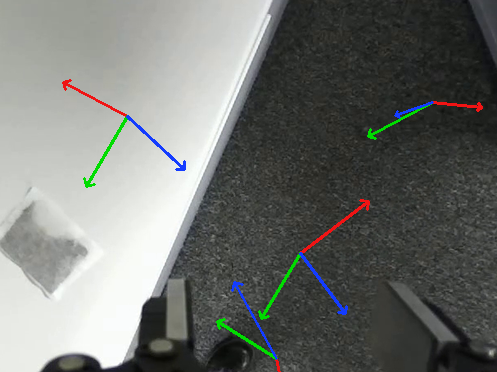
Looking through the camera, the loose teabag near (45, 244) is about 494 mm away.
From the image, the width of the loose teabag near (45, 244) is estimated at 77 mm.
